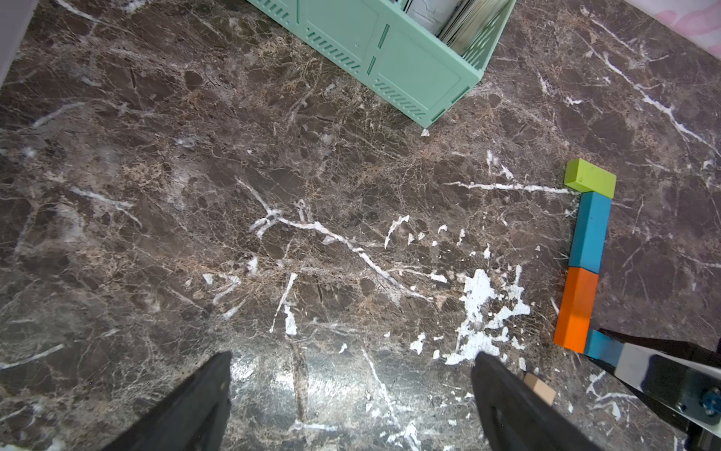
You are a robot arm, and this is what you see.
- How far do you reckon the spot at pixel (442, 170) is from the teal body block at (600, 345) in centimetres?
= 25.9
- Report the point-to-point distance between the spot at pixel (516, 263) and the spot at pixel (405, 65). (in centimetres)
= 23.9
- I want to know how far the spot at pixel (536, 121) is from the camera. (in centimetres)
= 31.6
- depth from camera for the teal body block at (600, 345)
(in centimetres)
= 28.7
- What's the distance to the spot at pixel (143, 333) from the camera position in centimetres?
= 21.7
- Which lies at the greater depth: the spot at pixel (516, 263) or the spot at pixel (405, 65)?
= spot at pixel (516, 263)
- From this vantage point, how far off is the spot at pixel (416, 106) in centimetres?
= 25.9
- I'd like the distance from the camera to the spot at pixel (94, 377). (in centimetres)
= 20.8
